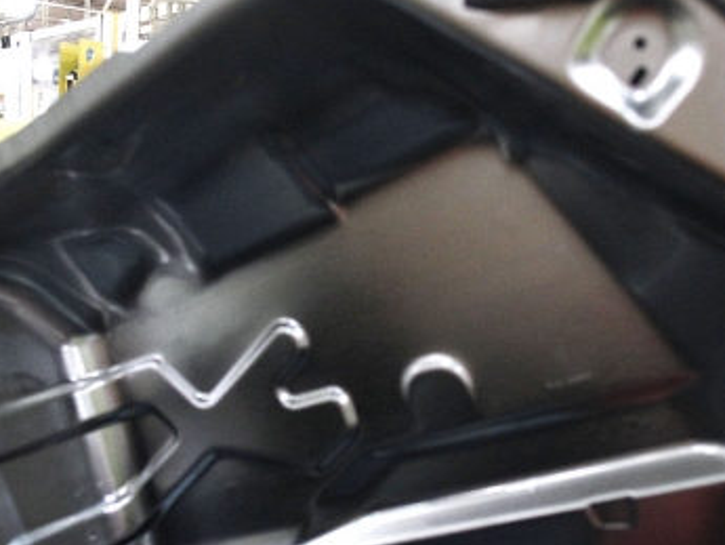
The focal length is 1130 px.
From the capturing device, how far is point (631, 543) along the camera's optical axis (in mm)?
1231

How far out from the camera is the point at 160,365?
4.89 feet

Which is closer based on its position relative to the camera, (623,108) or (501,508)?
(623,108)

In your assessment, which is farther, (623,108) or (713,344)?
(713,344)

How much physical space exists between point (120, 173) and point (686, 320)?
635 mm

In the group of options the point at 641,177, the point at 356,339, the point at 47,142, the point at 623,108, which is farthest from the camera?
the point at 356,339

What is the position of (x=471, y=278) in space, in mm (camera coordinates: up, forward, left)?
(-6, 1229, -118)

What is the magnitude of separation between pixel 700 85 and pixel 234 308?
0.78 m

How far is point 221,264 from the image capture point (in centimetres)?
139

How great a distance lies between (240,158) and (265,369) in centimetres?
30

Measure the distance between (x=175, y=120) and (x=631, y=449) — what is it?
590 mm

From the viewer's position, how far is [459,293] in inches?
49.1

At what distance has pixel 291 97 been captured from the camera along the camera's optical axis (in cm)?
115

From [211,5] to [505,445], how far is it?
2.02 feet

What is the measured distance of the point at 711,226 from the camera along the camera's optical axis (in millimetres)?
950

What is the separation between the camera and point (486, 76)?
95 centimetres

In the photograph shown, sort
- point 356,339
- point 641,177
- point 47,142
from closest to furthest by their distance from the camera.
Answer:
point 641,177, point 47,142, point 356,339

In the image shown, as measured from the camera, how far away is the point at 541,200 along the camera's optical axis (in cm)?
112

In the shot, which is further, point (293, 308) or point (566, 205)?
point (293, 308)

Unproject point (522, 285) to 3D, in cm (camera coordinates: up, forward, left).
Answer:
(-1, 119, -17)

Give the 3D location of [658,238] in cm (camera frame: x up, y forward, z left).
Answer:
(3, 104, -27)

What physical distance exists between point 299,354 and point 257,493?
231 mm

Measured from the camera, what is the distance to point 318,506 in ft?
4.80
